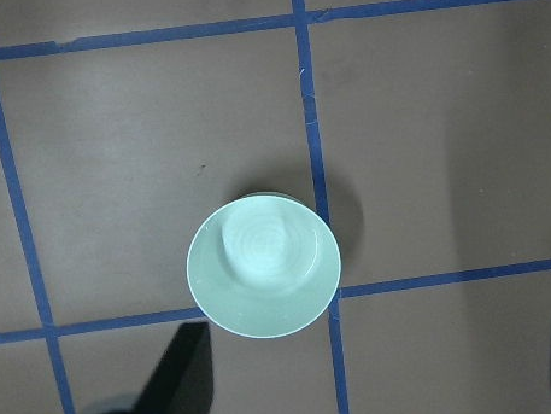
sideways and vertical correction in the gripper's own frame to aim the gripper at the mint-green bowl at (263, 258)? left by 7.6 centimeters; down by 8.1 centimeters
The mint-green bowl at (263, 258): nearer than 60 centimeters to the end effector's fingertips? yes
